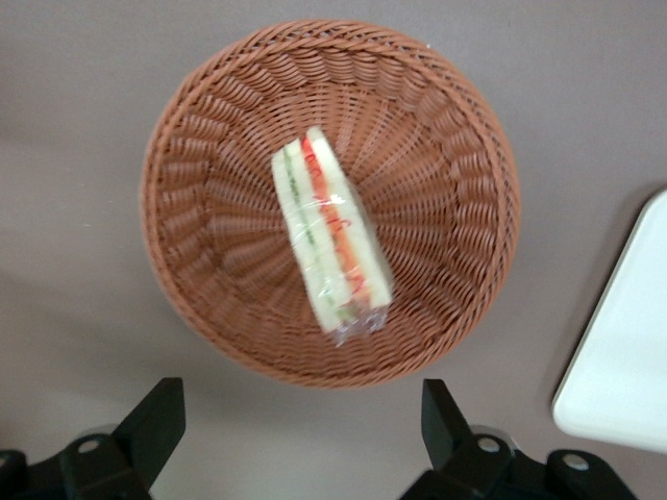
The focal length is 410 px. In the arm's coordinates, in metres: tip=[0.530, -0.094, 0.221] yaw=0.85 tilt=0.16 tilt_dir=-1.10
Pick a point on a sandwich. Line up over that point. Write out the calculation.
Sandwich: pixel (331, 243)
Where the gripper would land: (325, 288)
Offset right in the image ≈ 0.003 m
Offset up in the image ≈ 0.024 m
Image right, in the arm's axes = (cos(yaw), sin(yaw)) = (cos(0.85), sin(0.85)) = (0.660, 0.751)
Image up, in the arm's axes = (-sin(yaw), cos(yaw)) = (-0.751, 0.660)
Move = offset right × image right + offset up × image up = 0.003 × (0.660, 0.751) + 0.024 × (-0.751, 0.660) = (-0.016, 0.018) m
Target = tip + move = (0.530, -0.094) + (-0.016, 0.018) = (0.514, -0.076) m
Length of the move = √((-0.016)² + 0.018²) = 0.024 m
Lined up before moving (within 0.02 m)? 0.024 ≥ 0.02, so no
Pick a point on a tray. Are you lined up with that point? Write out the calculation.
Tray: pixel (625, 355)
Where the gripper would land: (325, 288)
Offset right in the image ≈ 0.283 m
Offset up in the image ≈ -0.121 m
Image right, in the arm's axes = (cos(yaw), sin(yaw)) = (cos(0.85), sin(0.85)) = (0.660, 0.751)
Image up, in the arm's axes = (-sin(yaw), cos(yaw)) = (-0.751, 0.660)
Move = offset right × image right + offset up × image up = 0.283 × (0.660, 0.751) + (-0.121) × (-0.751, 0.660) = (0.278, 0.133) m
Target = tip + move = (0.530, -0.094) + (0.278, 0.133) = (0.808, 0.039) m
Length of the move = √(0.278² + 0.133²) = 0.308 m
Lined up (within 0.02 m)? 0.308 ≥ 0.02, so no
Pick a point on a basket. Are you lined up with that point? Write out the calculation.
Basket: pixel (438, 156)
Where the gripper would land: (325, 288)
Offset right in the image ≈ 0.085 m
Offset up in the image ≈ 0.072 m
Image right, in the arm's axes = (cos(yaw), sin(yaw)) = (cos(0.85), sin(0.85)) = (0.660, 0.751)
Image up, in the arm's axes = (-sin(yaw), cos(yaw)) = (-0.751, 0.660)
Move = offset right × image right + offset up × image up = 0.085 × (0.660, 0.751) + 0.072 × (-0.751, 0.660) = (0.002, 0.111) m
Target = tip + move = (0.530, -0.094) + (0.002, 0.111) = (0.532, 0.017) m
Length of the move = √(0.002² + 0.111²) = 0.111 m
Lined up (within 0.02 m)? 0.111 ≥ 0.02, so no
